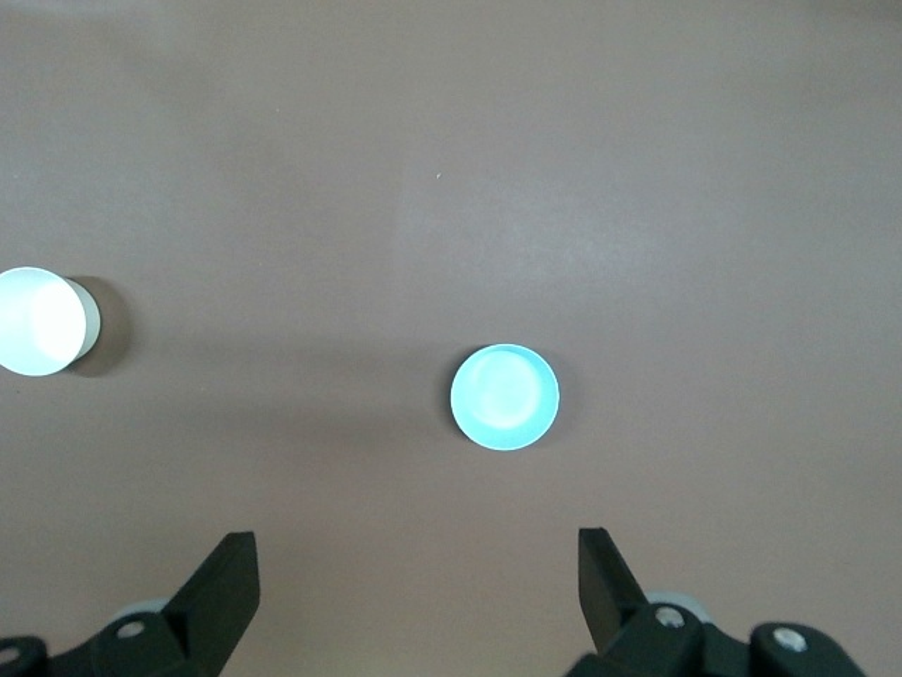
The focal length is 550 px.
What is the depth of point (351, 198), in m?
0.622
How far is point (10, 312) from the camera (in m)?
0.605
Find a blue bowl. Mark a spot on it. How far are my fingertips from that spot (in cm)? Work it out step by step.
Where the fingertips would meet: at (418, 539), depth ≈ 16.4 cm
Blue bowl: at (505, 395), depth ≈ 63.2 cm
Forward = object depth - fingertip depth = 63.2 - 16.4 = 46.8 cm
Right of the fingertips ≈ 6.9 cm
Down from the fingertips ≈ 0.4 cm
Distance = √(forward² + right² + down²) = √(46.8² + 6.9² + 0.4²) = 47.3 cm
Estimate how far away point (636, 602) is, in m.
0.114
